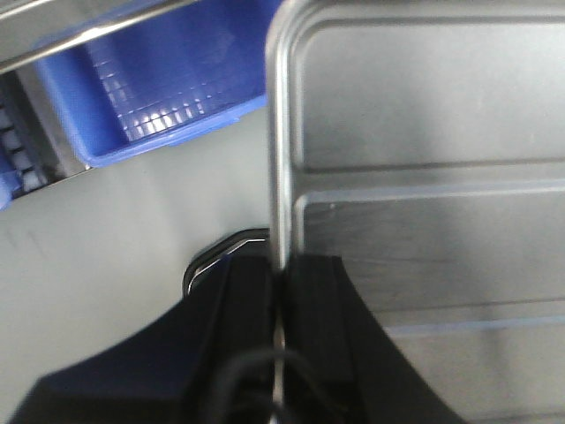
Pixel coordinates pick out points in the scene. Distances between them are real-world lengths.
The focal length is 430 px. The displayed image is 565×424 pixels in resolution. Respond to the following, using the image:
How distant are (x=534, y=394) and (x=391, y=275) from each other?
0.070m

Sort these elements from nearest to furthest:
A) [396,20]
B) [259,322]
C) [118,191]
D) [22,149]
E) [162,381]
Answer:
[162,381]
[259,322]
[396,20]
[22,149]
[118,191]

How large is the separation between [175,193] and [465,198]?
2.684 ft

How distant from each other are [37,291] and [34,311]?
0.043 meters

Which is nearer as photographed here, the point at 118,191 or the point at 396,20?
the point at 396,20

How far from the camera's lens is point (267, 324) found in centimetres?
8.4

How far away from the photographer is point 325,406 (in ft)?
0.222

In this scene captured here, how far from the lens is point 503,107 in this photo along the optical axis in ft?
0.418

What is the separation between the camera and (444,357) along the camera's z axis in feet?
0.470

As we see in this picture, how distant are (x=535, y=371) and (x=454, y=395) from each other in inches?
1.16

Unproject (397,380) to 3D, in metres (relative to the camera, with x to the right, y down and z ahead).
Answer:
(0.020, 0.030, 0.070)

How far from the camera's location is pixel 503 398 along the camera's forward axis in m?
0.149

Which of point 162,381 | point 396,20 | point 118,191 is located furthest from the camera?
point 118,191

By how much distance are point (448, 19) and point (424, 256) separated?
0.068 metres

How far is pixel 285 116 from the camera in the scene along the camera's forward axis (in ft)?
0.383

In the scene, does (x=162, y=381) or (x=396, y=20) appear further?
(x=396, y=20)

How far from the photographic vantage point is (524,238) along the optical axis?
0.137m

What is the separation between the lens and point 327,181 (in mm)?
127

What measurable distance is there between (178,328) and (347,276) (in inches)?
1.67

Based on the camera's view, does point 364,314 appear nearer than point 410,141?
Yes

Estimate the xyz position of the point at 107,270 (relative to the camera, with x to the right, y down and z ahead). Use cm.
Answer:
(-34.3, 16.3, 91.2)

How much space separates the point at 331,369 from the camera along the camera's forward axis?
2.81 inches

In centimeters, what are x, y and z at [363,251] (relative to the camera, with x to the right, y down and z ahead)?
(2.8, 1.8, 13.3)
